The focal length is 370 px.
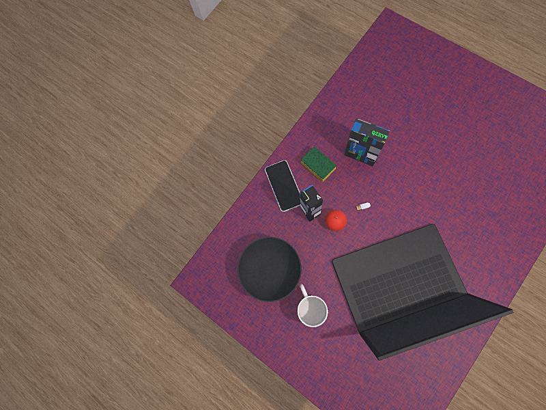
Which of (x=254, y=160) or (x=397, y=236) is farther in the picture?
(x=254, y=160)

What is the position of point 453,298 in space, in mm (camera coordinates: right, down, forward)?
(477, 248, 971)

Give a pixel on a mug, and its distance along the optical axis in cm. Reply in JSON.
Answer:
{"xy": [312, 309], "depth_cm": 100.6}

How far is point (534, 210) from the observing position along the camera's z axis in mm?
1023

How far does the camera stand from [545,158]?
41.56 inches

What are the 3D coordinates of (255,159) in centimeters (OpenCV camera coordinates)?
(-8.8, -23.0, 186.1)

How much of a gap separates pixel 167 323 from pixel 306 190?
113.5 cm

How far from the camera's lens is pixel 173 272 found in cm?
175.7

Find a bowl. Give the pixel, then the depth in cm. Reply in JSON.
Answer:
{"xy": [269, 269], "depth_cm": 104.2}

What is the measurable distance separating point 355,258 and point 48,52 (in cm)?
215.6

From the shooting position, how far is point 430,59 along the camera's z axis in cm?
116.3

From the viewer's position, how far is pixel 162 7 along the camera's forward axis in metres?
2.140

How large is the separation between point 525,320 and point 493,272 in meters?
0.822

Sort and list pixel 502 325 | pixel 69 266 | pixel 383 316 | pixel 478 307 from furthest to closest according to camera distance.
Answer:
pixel 69 266
pixel 502 325
pixel 383 316
pixel 478 307

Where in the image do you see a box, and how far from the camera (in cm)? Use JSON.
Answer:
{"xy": [310, 203], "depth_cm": 90.4}

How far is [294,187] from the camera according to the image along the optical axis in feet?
3.576

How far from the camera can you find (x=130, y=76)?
80.50 inches

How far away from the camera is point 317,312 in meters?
1.003

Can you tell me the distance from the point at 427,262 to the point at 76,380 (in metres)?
1.613

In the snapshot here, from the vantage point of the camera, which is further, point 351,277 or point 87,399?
point 87,399
